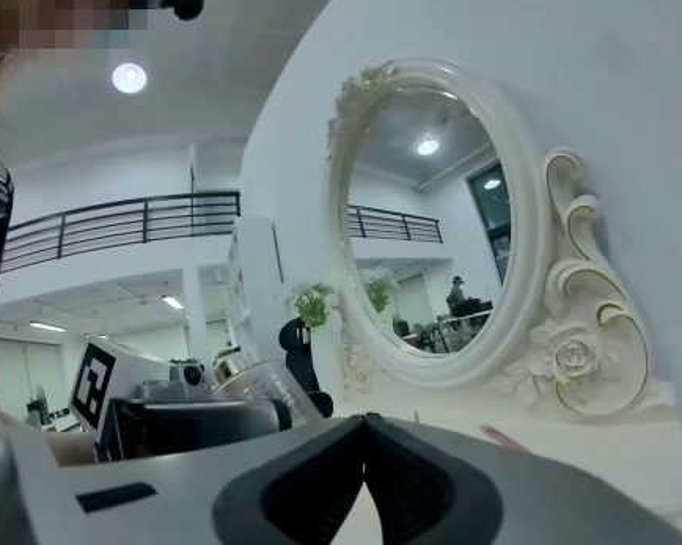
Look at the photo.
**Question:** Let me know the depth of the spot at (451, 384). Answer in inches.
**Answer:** 13.2 inches

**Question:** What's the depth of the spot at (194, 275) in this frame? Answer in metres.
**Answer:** 3.197 metres

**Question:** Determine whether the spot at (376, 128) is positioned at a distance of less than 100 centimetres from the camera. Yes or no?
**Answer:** yes

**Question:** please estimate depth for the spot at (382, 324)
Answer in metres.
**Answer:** 0.553 metres

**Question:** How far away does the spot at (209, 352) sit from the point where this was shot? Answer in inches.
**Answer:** 115.8 inches

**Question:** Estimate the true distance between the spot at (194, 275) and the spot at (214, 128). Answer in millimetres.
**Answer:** 2720 millimetres

